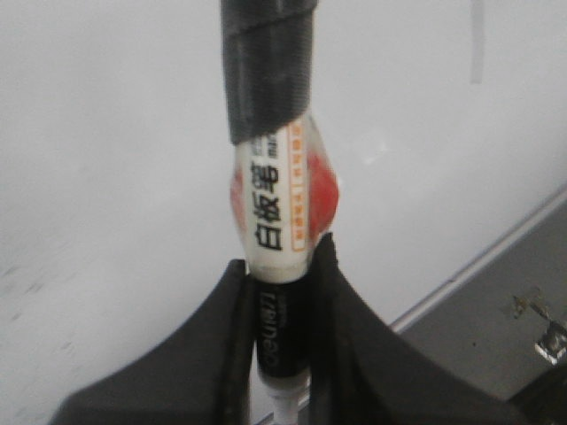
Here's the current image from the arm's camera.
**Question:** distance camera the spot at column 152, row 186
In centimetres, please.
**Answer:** approximately 25.7 cm

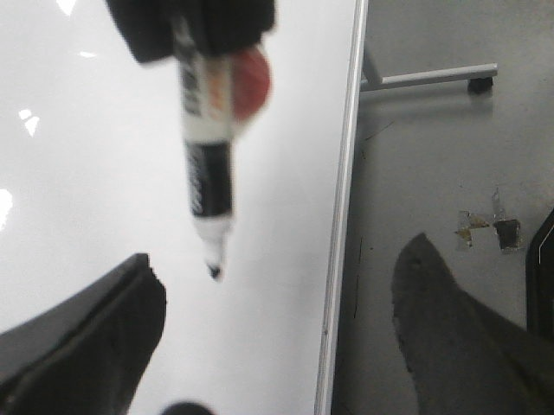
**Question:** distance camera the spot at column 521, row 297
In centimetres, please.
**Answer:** approximately 95.7 cm

